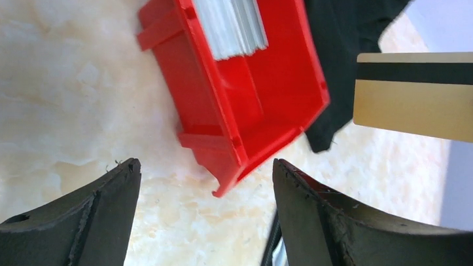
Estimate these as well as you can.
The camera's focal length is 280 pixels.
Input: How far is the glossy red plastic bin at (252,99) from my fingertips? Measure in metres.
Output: 0.175 metres from the fingertips.
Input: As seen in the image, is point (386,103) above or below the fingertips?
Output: Point (386,103) appears above the fingertips in the image.
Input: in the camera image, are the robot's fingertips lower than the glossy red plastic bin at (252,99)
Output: Yes.
